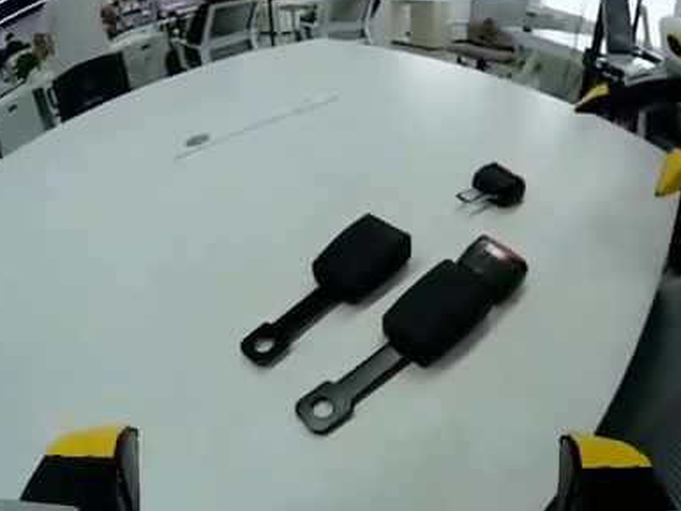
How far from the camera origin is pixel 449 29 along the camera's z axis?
9.908 ft

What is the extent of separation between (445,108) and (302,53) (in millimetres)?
520

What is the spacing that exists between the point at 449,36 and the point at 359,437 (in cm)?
371.7

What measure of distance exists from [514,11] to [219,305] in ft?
11.463

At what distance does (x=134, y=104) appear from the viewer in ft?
2.296

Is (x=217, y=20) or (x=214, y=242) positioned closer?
(x=214, y=242)

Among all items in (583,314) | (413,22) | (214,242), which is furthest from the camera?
(413,22)

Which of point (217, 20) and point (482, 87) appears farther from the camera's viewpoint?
point (217, 20)

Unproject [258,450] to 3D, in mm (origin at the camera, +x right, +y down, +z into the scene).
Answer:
(-50, 118, 201)

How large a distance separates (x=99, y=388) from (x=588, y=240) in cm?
46.5

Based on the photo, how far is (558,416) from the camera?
0.669 ft

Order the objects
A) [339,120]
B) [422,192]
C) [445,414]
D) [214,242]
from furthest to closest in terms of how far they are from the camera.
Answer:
[339,120] > [422,192] > [214,242] > [445,414]

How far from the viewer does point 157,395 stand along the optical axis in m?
0.225

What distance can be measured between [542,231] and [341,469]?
294mm

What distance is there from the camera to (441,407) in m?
0.219

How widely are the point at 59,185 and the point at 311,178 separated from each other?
1.306 feet

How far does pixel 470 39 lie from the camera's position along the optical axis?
2.728 metres

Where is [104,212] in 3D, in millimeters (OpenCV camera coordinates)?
(-282, -52, 383)

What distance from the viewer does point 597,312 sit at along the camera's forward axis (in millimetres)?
264

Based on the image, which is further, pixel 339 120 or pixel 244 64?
pixel 244 64

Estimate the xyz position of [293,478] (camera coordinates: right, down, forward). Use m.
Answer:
(-0.028, 0.129, 0.189)

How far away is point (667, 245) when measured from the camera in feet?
1.057

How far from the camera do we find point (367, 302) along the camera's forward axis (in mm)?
285
